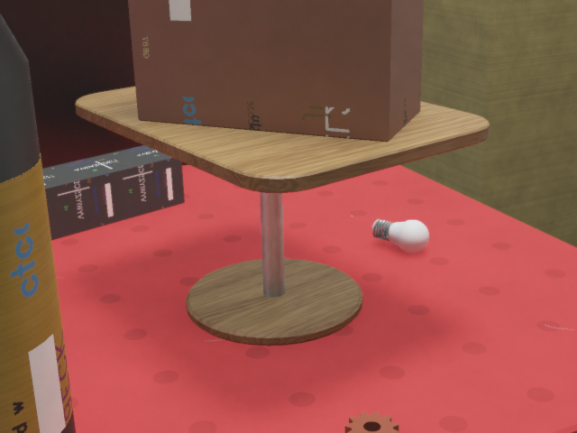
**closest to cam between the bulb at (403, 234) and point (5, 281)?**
point (5, 281)

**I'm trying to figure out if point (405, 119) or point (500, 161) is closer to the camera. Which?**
point (405, 119)

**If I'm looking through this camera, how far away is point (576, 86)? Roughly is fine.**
91 in

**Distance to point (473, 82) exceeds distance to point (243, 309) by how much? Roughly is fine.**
67 in

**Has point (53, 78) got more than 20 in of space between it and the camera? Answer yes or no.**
yes

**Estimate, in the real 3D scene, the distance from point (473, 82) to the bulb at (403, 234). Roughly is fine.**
67 in

